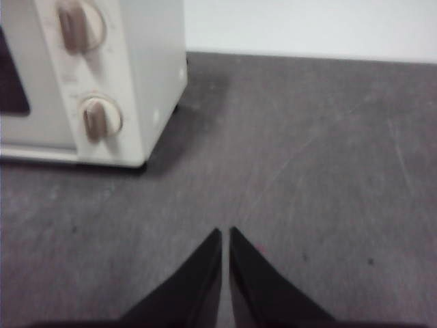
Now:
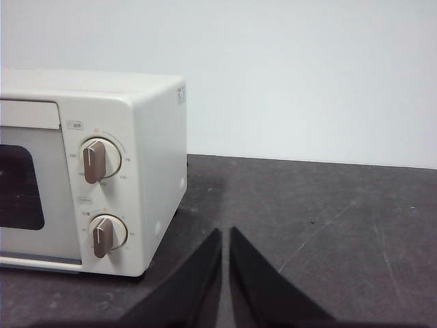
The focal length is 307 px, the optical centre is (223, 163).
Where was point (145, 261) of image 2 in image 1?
[145, 151]
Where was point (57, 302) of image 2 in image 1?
[57, 193]
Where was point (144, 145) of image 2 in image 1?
[130, 10]
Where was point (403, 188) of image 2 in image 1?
[422, 85]
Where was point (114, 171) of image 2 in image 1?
[98, 41]
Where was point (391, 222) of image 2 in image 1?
[406, 117]
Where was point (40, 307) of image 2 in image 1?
[41, 196]
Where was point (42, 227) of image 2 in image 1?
[30, 113]
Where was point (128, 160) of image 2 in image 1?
[112, 28]
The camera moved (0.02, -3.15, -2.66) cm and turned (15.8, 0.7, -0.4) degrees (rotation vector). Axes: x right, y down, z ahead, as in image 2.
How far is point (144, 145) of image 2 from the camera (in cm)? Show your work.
Same point in image 1: (130, 10)
Lens distortion: small
Corrected for the turn = (130, 10) rotated by (-15.8, -0.7, 0.4) degrees = (135, 104)
Shift in y = 104 − 145 = -41 px
Pixels from centre = 104 − 163 = -59 px
Depth = (focal length × move down − pixels from centre × move ahead) / shift = (307 × (-3.15) − (-59) × (-2.66)) / (-41) = (-967.05 − 156.94) / (-41) = -1123.99 / (-41) = 27.4 cm
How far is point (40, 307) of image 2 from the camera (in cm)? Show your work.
Same point in image 1: (41, 196)
Lens distortion: small
Corrected for the turn = (41, 196) rotated by (-15.8, -0.7, 0.4) degrees = (22, 286)
Shift in y = 286 − 307 = -21 px
Pixels from centre = 286 − 163 = 123 px
Depth = (focal length × move down − pixels from centre × move ahead) / shift = (307 × (-3.15) − 123 × (-2.66)) / (-21) = (-967.05 − (-327.18)) / (-21) = -639.87 / (-21) = 30.5 cm
